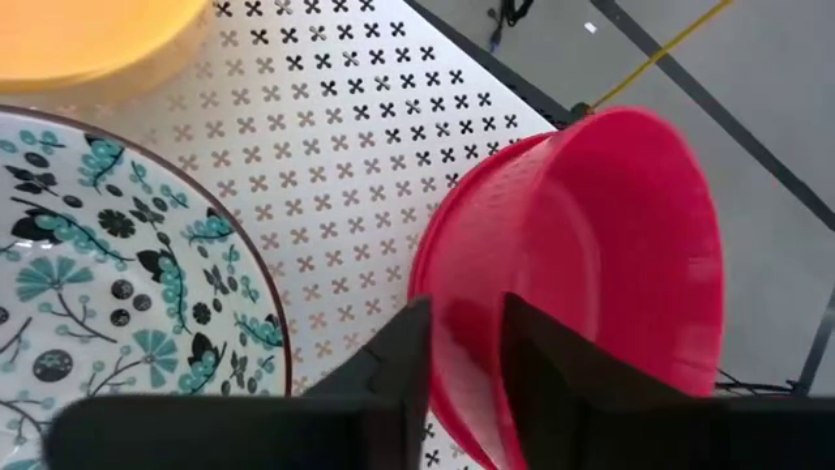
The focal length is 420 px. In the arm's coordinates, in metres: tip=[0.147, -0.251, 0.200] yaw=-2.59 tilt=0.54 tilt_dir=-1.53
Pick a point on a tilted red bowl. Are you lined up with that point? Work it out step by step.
Tilted red bowl: at (587, 263)
Where the gripper would land: (460, 309)
Gap right in the picture ≈ 0.065 m
Gap up in the picture ≈ 0.014 m
Picture right, in the arm's axes = (cos(yaw), sin(yaw)) = (cos(-2.59), sin(-2.59)) = (-0.852, -0.524)
Picture up, in the arm's axes = (-sin(yaw), cos(yaw)) = (0.524, -0.852)
Move = gap right × picture right + gap up × picture up = 0.065 × (-0.852, -0.524) + 0.014 × (0.524, -0.852) = (-0.048, -0.046) m
Target = tip + move = (0.147, -0.251) + (-0.048, -0.046) = (0.099, -0.297) m
Distance to move = √((-0.048)² + (-0.046)²) = 0.066 m
Lined up (within 0.02 m)? 0.066 ≥ 0.02, so no
